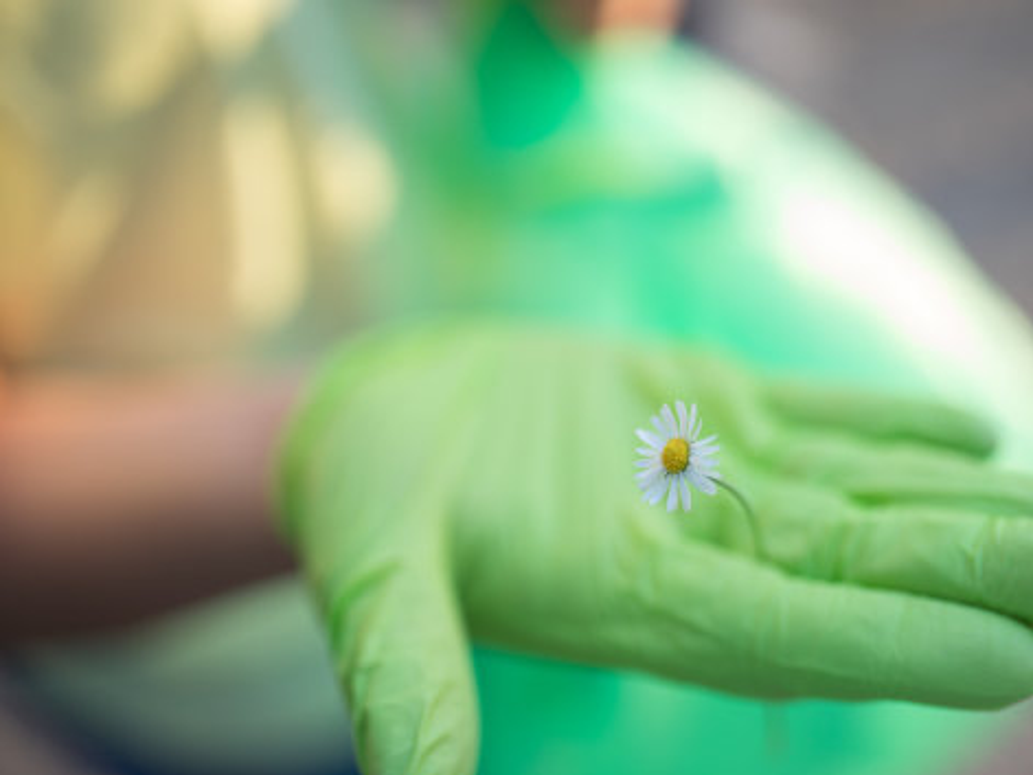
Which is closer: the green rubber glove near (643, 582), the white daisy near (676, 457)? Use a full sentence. Of the green rubber glove near (643, 582) and the white daisy near (676, 457), nearest the camera position is the white daisy.
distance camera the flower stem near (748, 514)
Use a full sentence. From the viewpoint of this photo, the flower stem near (748, 514) is 337 mm away.
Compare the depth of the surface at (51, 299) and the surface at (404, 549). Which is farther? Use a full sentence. Comparing the surface at (51, 299) with the surface at (404, 549), the object at greater depth is the surface at (51, 299).
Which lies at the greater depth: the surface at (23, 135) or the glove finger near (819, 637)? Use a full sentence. In this photo, of the surface at (23, 135) and the glove finger near (819, 637), the more distant one is the surface at (23, 135).
